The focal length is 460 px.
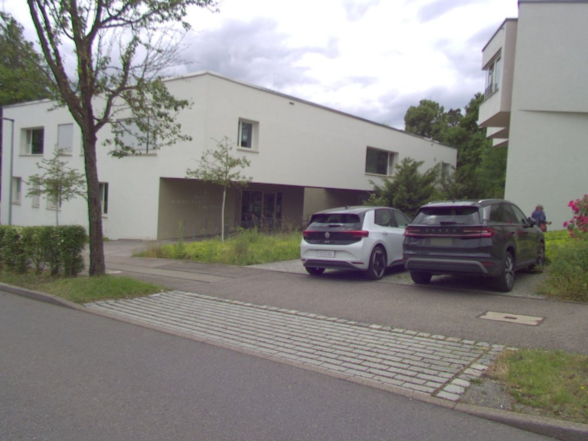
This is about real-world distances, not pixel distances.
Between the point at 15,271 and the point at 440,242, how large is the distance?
31.9 feet

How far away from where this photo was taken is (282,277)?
10.7 m

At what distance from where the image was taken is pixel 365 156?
31294mm

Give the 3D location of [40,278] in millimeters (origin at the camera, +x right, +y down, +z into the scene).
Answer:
(-5730, 1258, 10535)

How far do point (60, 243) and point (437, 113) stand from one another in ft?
198

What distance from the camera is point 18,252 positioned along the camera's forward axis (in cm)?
1104

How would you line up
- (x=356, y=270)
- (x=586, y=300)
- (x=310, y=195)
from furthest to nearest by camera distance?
(x=310, y=195), (x=356, y=270), (x=586, y=300)

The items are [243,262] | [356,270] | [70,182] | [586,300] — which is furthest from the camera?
[70,182]

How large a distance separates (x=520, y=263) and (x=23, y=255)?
10.9m

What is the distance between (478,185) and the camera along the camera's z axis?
26.8 meters

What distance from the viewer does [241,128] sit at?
22.5 metres

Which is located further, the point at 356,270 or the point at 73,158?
the point at 73,158

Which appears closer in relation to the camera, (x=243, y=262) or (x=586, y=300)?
(x=586, y=300)

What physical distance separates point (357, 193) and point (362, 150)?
7.02 m

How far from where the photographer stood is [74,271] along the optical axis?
9.70 metres

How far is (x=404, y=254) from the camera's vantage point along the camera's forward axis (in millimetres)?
8685

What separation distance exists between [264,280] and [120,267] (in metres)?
5.41

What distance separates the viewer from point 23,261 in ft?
35.6

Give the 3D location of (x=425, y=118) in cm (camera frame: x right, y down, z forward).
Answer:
(1766, -1328, 6118)

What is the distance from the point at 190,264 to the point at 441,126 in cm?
5329

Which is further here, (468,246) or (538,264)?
(538,264)

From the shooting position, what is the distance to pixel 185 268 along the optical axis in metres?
12.7

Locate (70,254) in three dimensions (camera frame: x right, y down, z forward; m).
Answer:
(-4.62, 0.67, 9.62)
